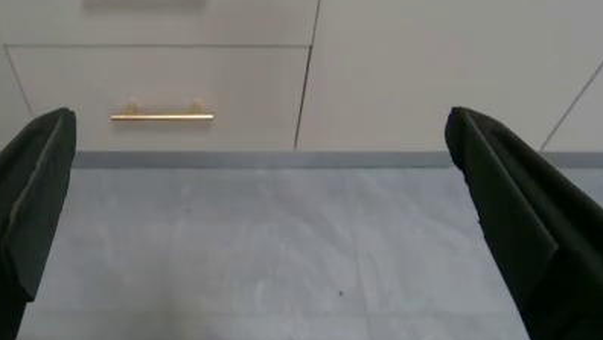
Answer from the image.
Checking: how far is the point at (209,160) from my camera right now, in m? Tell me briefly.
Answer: Looking through the camera, the point at (209,160) is about 0.90 m away.
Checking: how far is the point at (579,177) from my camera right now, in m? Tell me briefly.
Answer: Looking through the camera, the point at (579,177) is about 1.01 m away.
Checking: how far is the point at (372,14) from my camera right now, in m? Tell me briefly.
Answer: Looking through the camera, the point at (372,14) is about 0.69 m away.
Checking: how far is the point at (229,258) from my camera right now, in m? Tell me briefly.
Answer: Looking through the camera, the point at (229,258) is about 0.82 m away.
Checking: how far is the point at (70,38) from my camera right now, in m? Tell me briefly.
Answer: Looking through the camera, the point at (70,38) is about 0.65 m away.
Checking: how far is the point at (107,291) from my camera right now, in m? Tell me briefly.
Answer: Looking through the camera, the point at (107,291) is about 0.76 m away.
